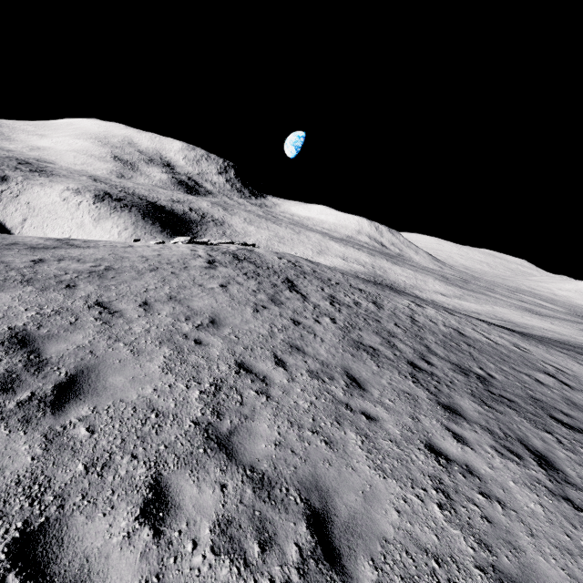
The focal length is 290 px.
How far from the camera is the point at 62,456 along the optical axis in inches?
135

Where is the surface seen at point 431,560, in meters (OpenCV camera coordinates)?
(1.66, 3.20, 3.46)

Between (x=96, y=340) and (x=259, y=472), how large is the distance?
13.9 feet

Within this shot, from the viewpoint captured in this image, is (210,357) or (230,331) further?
(230,331)

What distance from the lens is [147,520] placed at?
9.97 feet

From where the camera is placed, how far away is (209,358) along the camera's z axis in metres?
6.38

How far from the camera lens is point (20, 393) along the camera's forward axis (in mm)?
4125

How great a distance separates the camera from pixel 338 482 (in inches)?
165

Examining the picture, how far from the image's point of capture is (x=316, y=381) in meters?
6.73

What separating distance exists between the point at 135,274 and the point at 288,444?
27.9 feet

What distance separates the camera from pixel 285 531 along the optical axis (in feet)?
10.9

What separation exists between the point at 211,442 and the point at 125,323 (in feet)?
13.2

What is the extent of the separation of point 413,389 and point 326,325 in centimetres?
385

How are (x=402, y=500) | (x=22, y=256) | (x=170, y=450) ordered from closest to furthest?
1. (x=170, y=450)
2. (x=402, y=500)
3. (x=22, y=256)

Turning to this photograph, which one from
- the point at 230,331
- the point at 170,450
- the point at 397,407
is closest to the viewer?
the point at 170,450

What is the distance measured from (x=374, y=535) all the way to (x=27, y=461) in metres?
4.14

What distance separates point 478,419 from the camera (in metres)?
7.13

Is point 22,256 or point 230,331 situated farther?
point 22,256

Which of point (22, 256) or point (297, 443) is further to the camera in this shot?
point (22, 256)

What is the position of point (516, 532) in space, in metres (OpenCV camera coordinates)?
(3.23, 3.47, 4.20)

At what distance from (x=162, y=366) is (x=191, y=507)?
2.89 metres

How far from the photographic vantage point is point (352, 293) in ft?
59.8

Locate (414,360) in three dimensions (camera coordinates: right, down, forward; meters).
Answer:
(4.14, 2.32, 9.85)
